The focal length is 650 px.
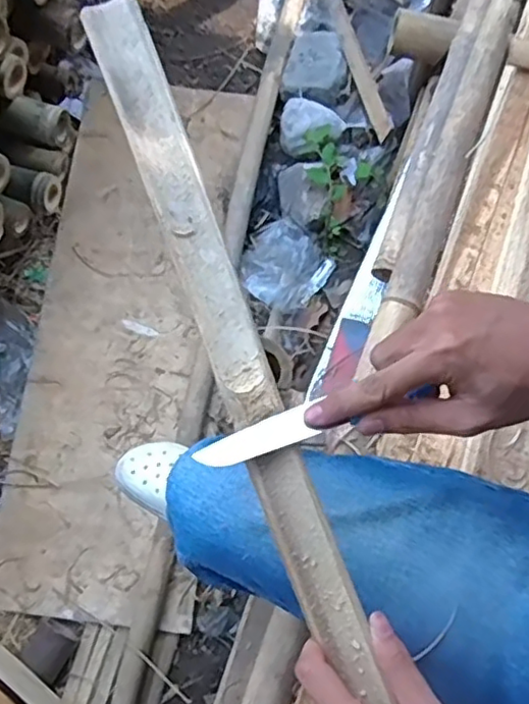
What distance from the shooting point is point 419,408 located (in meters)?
0.35

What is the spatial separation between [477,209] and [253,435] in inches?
16.58

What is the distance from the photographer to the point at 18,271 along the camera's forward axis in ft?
4.49

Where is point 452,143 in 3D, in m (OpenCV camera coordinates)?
(0.215, -0.239, 0.760)

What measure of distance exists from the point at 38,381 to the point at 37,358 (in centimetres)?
4.9

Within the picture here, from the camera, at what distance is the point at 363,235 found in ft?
4.56

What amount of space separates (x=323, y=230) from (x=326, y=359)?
0.61 meters

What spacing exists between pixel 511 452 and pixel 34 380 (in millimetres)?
1045

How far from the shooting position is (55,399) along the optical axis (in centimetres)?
131.1

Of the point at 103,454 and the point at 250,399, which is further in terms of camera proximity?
the point at 103,454

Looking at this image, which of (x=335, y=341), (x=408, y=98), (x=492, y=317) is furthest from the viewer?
(x=408, y=98)

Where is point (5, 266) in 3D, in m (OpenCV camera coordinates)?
(-0.539, -0.177, 1.355)

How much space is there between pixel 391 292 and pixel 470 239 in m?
0.10

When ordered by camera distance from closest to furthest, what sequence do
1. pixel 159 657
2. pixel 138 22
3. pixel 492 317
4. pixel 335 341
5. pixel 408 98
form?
pixel 492 317
pixel 138 22
pixel 335 341
pixel 159 657
pixel 408 98

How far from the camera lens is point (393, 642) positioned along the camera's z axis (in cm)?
34.9

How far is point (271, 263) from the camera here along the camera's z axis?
1.40 meters

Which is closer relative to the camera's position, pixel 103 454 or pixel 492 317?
pixel 492 317

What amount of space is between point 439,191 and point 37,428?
922 mm

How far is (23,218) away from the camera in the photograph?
126.3 centimetres

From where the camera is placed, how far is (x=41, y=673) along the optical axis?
110.1 cm

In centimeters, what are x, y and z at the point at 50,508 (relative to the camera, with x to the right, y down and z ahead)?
(-41.4, 30.4, 123.5)

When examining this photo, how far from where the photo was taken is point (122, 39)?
1.299ft

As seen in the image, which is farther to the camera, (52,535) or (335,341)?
(52,535)
